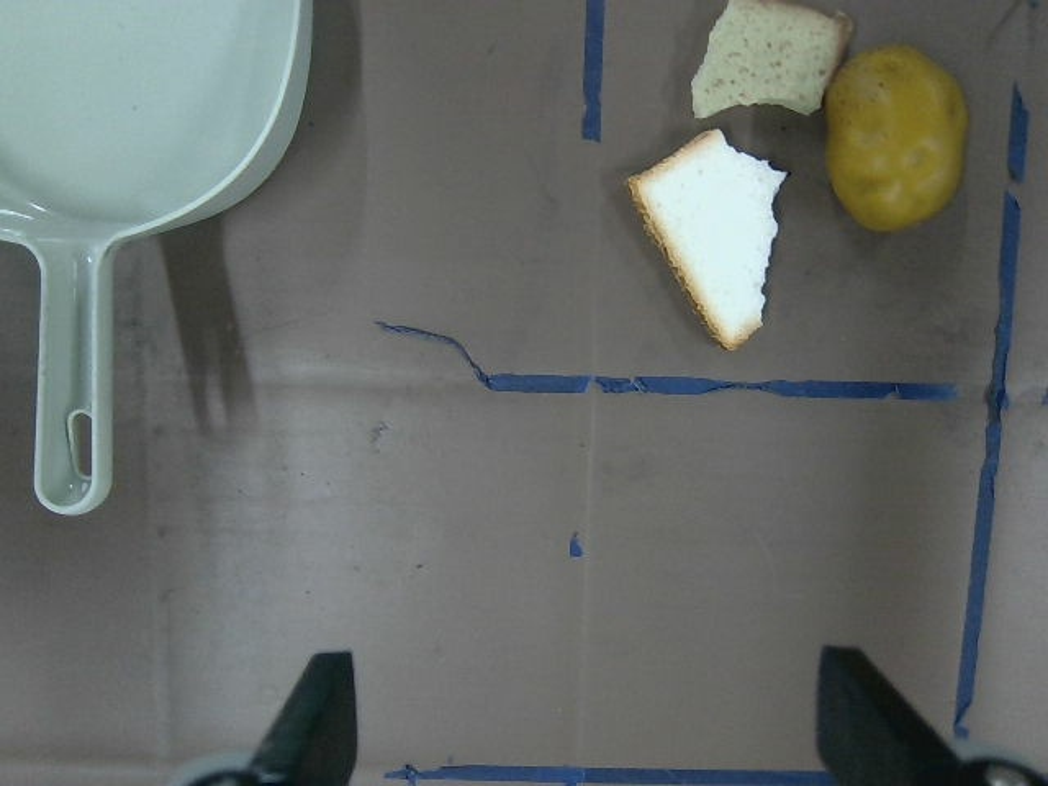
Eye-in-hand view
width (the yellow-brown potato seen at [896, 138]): 6.7 centimetres
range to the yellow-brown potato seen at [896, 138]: 37.7 centimetres
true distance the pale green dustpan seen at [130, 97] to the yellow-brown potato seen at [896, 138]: 40.1 centimetres
